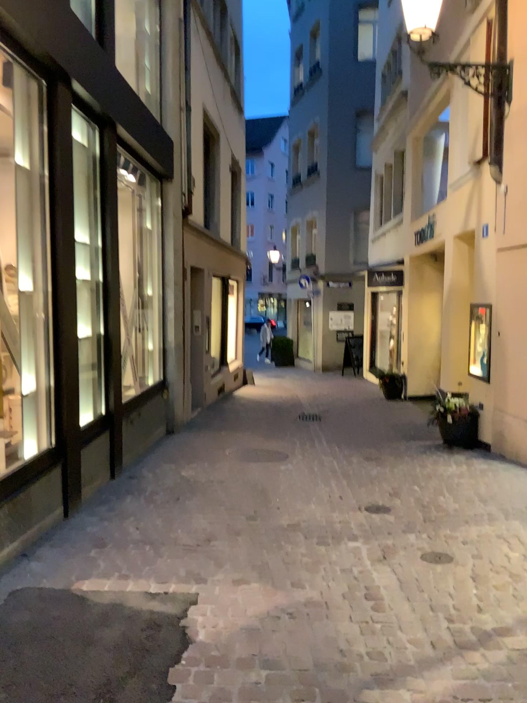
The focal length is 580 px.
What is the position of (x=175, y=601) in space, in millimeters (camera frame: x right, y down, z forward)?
(-424, 1260, 2846)

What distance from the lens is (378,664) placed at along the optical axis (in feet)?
7.58

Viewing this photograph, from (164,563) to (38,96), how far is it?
3.00 metres

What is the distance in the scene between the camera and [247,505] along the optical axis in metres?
4.36

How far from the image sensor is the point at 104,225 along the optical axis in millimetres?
4996

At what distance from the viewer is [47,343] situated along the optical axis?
3.93m

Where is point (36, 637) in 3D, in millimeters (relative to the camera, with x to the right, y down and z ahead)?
(-971, 1256, 2492)

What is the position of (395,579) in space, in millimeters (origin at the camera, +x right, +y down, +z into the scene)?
(726, 1287, 3180)

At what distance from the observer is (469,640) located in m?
2.56

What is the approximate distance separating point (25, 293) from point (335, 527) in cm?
261

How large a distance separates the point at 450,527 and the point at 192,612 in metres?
2.02

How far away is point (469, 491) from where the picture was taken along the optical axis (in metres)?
4.53

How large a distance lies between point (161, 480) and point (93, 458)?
597 mm

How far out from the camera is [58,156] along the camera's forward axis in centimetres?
389

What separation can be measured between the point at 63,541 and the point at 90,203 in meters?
2.61

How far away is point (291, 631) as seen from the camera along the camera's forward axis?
261 cm

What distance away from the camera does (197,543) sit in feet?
11.8
